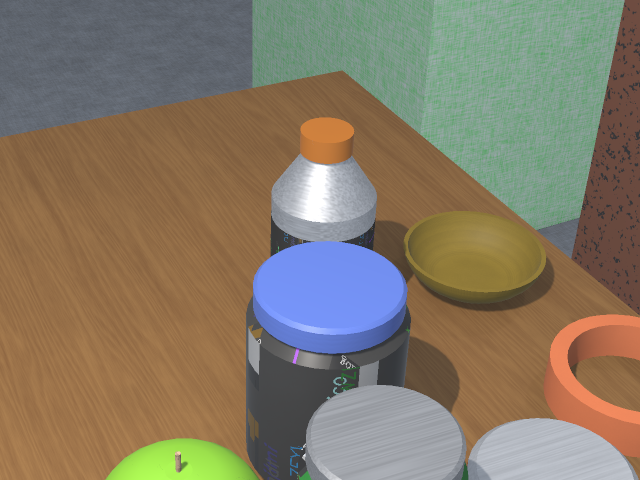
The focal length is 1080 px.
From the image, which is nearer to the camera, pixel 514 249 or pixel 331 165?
pixel 331 165

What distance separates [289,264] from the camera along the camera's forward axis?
532mm

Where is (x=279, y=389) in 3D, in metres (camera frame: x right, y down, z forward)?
(-0.019, 0.071, 0.515)

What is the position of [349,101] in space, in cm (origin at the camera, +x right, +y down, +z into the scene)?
(2.5, -11.9, 92.9)

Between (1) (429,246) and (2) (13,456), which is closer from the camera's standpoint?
(2) (13,456)

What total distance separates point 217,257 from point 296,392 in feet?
0.770

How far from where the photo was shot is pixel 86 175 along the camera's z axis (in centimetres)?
81.1

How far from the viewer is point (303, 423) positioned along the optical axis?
0.520 m

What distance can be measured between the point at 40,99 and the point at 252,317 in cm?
239.1

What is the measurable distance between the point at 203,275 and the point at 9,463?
19.3 centimetres

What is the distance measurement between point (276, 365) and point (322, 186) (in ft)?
0.419

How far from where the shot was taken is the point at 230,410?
1.994 feet

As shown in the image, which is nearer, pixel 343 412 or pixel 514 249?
pixel 343 412

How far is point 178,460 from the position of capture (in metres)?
0.461

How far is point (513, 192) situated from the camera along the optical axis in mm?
2255

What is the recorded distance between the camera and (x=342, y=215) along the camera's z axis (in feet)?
1.969

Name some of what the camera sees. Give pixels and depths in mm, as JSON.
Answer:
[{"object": "jar", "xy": [317, 342], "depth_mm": 495}]

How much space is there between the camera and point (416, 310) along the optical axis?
0.690m
